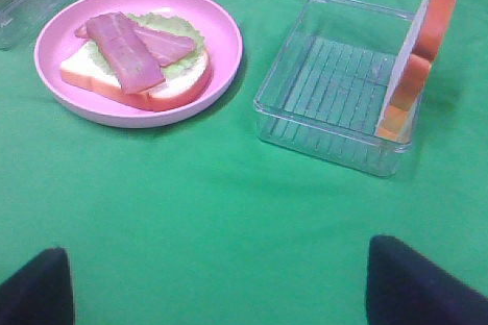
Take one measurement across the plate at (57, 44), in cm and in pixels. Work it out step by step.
Real span ≈ 20.2 cm
Edge pixels: (34, 56), (241, 56)
Span in the image = 241 − 34 = 207 px
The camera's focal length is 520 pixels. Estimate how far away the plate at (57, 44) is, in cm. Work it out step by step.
Depth = focal length × real span / span in the image = 520 × 20.2 / 207 = 50.7 cm
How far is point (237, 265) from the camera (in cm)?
39.4
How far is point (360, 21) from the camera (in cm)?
56.8
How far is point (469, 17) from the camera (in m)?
0.60
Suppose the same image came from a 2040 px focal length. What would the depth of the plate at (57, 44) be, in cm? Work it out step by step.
Depth = focal length × real span / span in the image = 2040 × 20.2 / 207 = 199.1 cm
